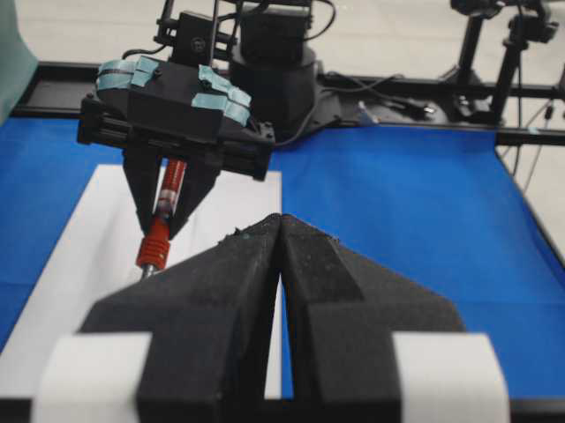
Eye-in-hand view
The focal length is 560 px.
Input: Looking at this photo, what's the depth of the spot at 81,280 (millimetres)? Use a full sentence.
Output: The camera sees the spot at 81,280 at a depth of 503 millimetres.
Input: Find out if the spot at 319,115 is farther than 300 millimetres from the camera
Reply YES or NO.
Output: YES
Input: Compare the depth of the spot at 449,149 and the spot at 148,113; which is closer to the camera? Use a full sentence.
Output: Of the two, the spot at 449,149 and the spot at 148,113, the one nearest the camera is the spot at 148,113.
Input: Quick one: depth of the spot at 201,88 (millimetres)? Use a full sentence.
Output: The scene depth at the spot at 201,88 is 369 millimetres.
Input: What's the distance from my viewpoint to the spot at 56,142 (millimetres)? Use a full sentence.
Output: From the lens, the spot at 56,142 is about 703 millimetres away.
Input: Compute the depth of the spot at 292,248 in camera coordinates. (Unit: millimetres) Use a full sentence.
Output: The depth of the spot at 292,248 is 84 millimetres.
